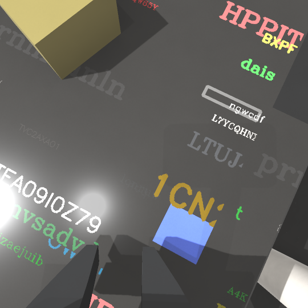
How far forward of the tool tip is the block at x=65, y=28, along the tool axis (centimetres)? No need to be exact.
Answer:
approximately 4 centimetres
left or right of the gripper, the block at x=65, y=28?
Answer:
left
